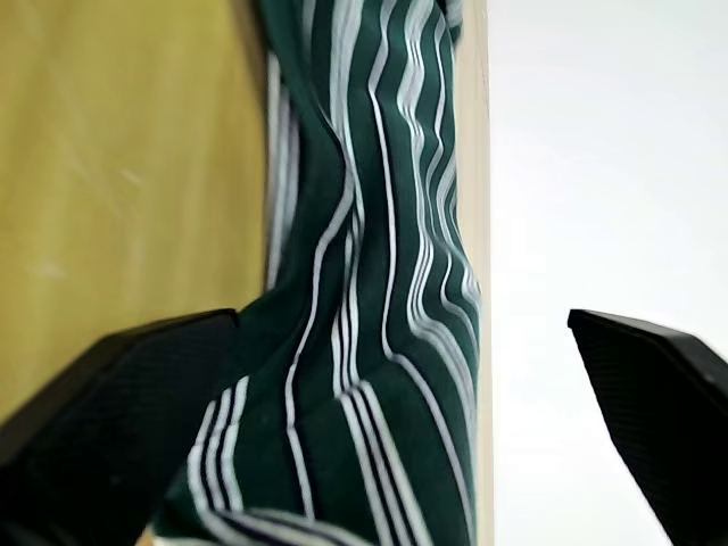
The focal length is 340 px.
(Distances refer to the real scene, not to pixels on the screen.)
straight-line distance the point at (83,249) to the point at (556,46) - 81cm.
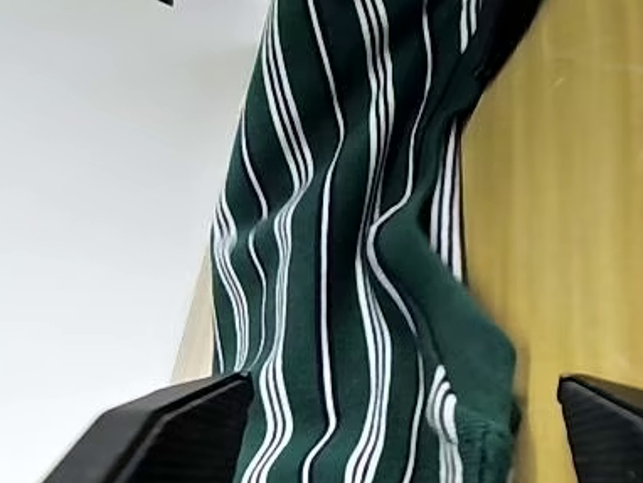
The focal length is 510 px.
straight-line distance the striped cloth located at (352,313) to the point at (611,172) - 10cm.
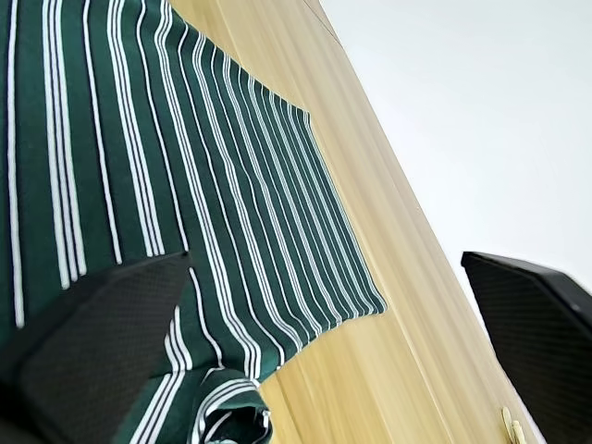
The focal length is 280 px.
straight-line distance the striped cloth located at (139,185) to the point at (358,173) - 40cm.
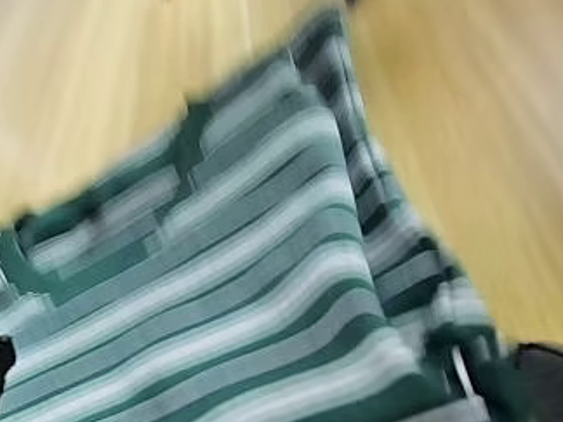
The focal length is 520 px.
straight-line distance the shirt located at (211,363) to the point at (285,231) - 5cm.
